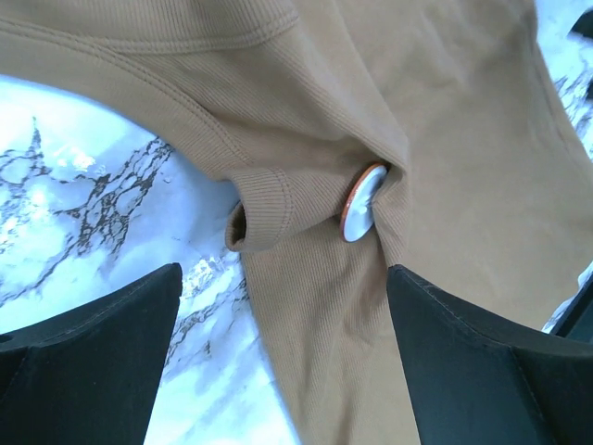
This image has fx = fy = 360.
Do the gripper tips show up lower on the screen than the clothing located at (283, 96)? yes
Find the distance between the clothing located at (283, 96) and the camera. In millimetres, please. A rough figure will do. 152mm
